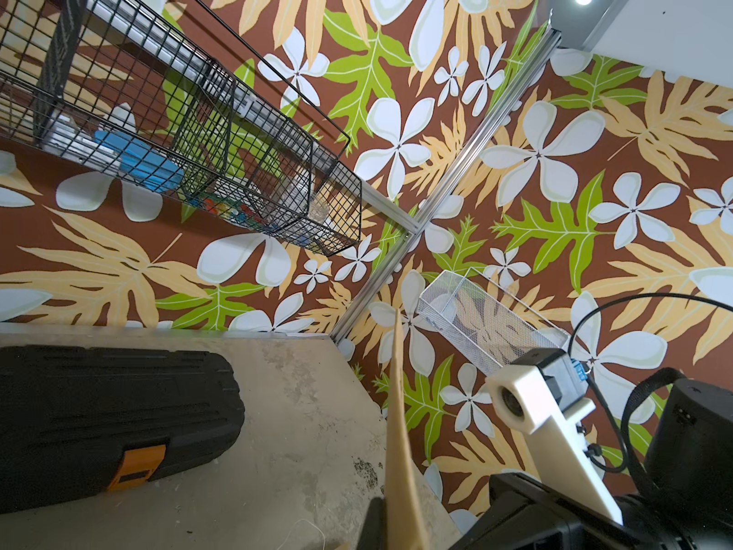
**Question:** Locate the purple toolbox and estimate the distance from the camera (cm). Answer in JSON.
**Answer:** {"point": null, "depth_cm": null}

**Question:** Can you tell how far pixel (28,27) is from the camera in cm? Answer in JSON.
**Answer:** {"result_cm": 29.1}

**Question:** Report the depth value at pixel (84,379). (Unit: cm) Answer in JSON.
**Answer:** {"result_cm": 34.1}

